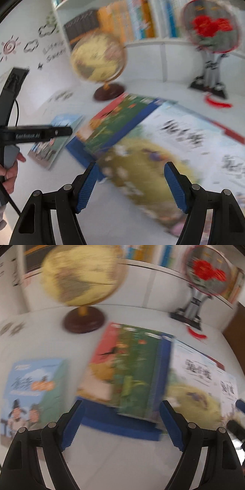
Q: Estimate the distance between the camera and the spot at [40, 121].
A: About 19.4 in from the camera.
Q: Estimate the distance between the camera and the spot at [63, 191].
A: About 2.6 in from the camera.
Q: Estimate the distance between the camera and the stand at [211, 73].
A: About 11.6 in from the camera.
